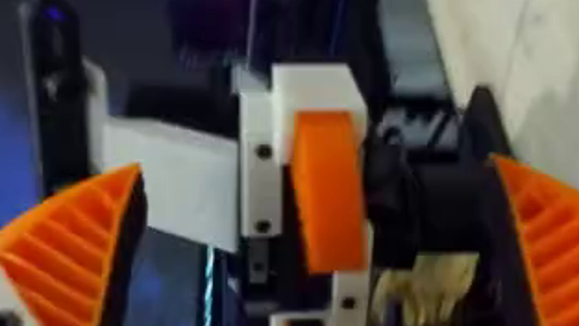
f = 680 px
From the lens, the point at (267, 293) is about thirty-five centimetres away.
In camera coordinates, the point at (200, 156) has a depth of thirty-four centimetres.
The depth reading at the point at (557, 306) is eleven centimetres.
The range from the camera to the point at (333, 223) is twenty-three centimetres.
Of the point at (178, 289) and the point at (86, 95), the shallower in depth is the point at (86, 95).
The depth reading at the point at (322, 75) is twenty-nine centimetres.
